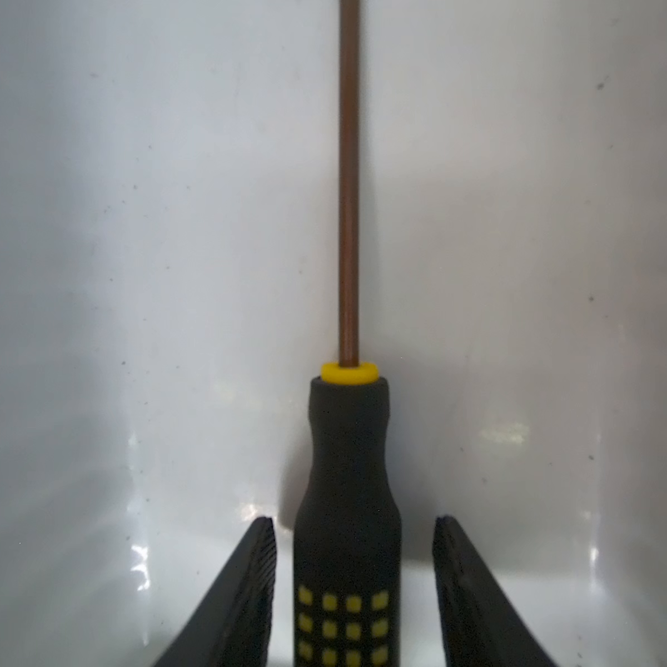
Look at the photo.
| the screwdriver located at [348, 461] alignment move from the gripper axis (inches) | 0 left, 1 up |
